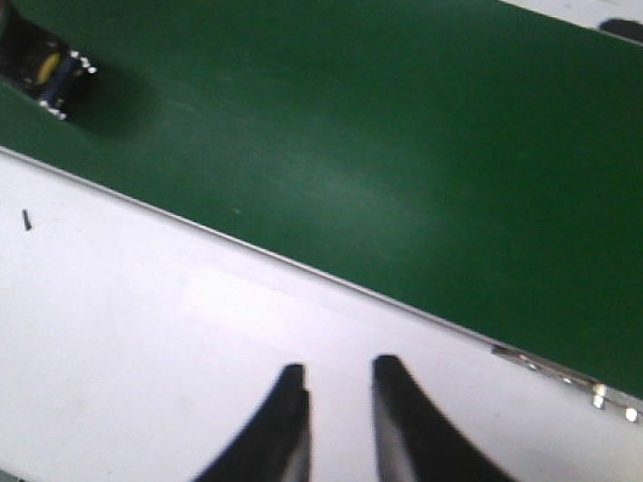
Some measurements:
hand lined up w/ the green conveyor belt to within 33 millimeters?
no
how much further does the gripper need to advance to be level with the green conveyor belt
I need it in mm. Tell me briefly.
The green conveyor belt is 165 millimeters ahead.
